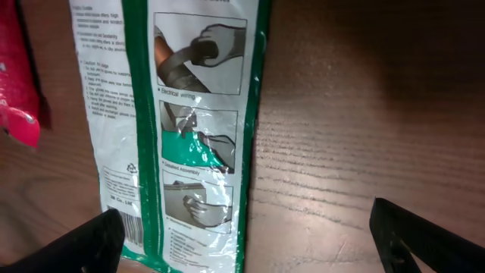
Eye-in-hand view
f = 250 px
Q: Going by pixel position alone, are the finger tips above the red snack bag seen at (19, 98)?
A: No.
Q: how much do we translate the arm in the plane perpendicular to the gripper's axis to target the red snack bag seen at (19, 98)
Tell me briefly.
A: Just 0.178m to the left and 0.017m up.
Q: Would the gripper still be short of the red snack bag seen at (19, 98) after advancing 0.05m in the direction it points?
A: yes
